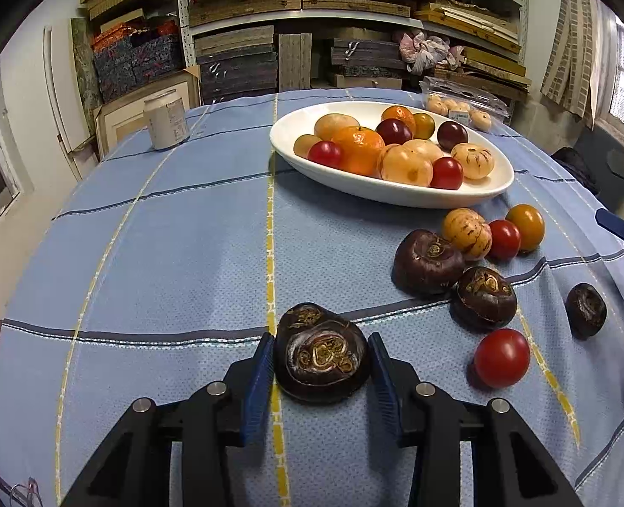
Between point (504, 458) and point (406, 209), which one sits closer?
point (504, 458)

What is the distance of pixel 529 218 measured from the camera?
0.150m

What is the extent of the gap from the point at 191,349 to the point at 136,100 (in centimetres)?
142.4

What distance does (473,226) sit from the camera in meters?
0.140

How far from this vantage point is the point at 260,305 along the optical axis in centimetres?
14.4

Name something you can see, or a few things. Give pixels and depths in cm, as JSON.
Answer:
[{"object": "light blue cloth", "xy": [151, 260], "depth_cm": 17.3}, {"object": "small red tomato", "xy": [504, 239], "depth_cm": 14.8}, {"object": "round red tomato", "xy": [502, 358], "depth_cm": 9.0}, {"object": "striped tan fruit", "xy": [467, 233], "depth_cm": 14.0}, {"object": "long white oval dish", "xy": [389, 193], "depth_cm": 16.4}, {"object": "yellow-orange tomato", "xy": [525, 227], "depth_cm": 15.0}]

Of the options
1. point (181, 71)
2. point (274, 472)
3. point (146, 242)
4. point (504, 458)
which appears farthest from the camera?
point (181, 71)

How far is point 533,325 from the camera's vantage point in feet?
0.397

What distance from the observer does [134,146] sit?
0.375 metres

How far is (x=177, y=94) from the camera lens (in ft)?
1.008

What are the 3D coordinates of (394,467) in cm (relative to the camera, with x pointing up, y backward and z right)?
(-9.3, -8.1, 3.6)

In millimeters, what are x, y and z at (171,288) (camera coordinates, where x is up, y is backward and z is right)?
(-22, -154, -93)

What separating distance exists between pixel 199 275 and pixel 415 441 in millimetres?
153

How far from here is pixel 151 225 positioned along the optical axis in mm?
203

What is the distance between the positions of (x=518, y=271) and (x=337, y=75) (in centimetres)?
131.3

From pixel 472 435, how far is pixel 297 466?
7.3 centimetres

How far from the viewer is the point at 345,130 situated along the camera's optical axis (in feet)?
0.652

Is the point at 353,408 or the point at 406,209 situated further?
the point at 406,209
